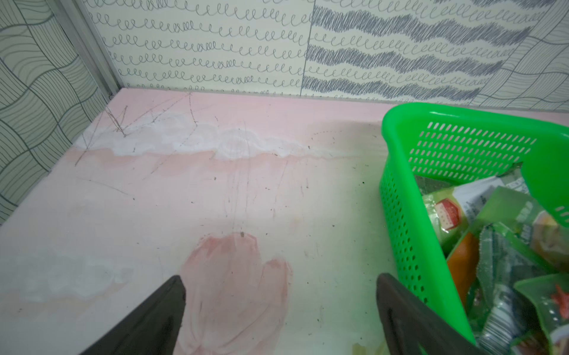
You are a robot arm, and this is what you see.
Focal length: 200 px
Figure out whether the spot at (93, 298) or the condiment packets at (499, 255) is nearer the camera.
Closer: the condiment packets at (499, 255)
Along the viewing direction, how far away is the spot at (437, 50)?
38.9 cm, roughly.
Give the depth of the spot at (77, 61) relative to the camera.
34.9 cm or so.
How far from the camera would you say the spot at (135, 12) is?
Roughly 33.4 cm from the viewpoint.
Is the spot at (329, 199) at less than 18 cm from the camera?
no
